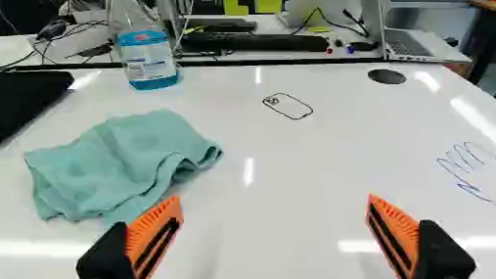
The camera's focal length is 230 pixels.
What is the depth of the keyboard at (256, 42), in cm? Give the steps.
Physical size ≈ 43.3 cm
Endpoints: (182, 42), (328, 43)
Size in the image = √((328 - 182)² + (43 - 42)²) = 146 px
Depth = focal length × physical size / size in the image = 230 × 43.3 / 146 = 68.2 cm
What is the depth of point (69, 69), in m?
0.61
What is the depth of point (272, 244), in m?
0.24
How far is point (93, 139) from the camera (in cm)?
33.3
